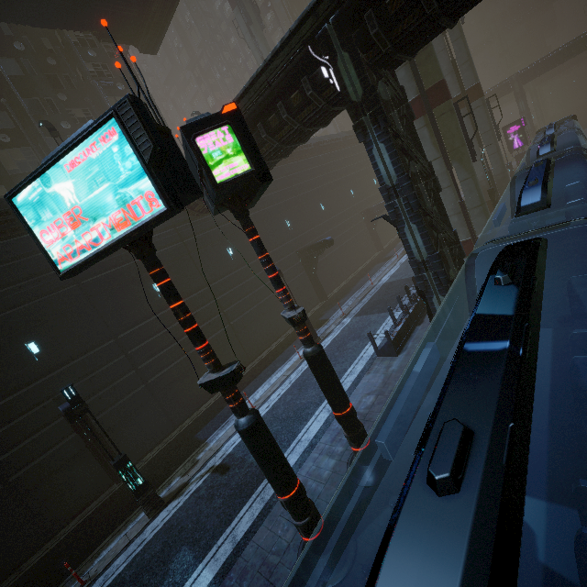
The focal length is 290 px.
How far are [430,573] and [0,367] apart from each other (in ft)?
55.2

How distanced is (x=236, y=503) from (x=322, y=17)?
15.5 m

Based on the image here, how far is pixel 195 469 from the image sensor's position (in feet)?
39.1

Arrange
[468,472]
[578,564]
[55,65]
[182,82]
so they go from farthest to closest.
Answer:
1. [182,82]
2. [55,65]
3. [578,564]
4. [468,472]

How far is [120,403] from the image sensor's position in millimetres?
14562

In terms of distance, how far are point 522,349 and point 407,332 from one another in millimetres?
11657

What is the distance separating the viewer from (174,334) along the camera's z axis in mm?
16891

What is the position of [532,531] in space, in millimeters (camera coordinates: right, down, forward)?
(2437, 2428, 2994)

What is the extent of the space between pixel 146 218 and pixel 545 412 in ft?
20.7

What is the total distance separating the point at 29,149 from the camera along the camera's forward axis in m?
23.2

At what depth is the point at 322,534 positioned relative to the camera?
6.41 m

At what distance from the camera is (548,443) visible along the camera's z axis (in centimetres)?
368

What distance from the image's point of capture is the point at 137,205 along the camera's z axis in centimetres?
432

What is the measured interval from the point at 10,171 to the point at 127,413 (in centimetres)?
2139

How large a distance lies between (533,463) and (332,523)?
5.38 m

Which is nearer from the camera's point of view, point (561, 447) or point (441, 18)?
point (561, 447)

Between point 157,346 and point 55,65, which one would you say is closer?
point 157,346

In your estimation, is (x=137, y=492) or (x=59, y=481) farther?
(x=59, y=481)

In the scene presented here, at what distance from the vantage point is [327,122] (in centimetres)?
1285

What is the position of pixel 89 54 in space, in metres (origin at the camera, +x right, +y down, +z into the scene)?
(-17.98, -21.05, 25.86)

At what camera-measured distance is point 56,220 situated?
465cm

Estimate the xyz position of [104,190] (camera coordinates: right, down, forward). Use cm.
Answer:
(-280, -153, 434)

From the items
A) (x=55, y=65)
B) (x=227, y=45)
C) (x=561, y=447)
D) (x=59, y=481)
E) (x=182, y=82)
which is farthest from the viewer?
(x=182, y=82)
